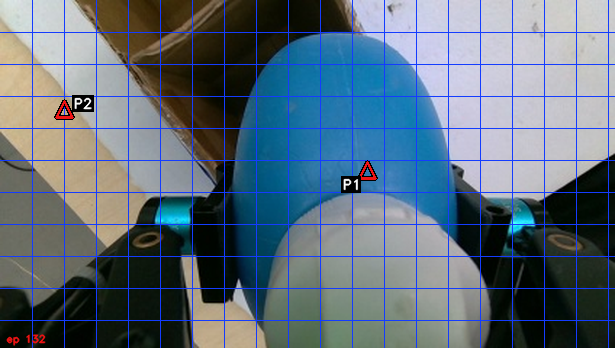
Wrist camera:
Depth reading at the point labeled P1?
7.5 cm
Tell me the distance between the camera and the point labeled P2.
31.3 cm
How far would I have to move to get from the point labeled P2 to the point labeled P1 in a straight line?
35.6 cm
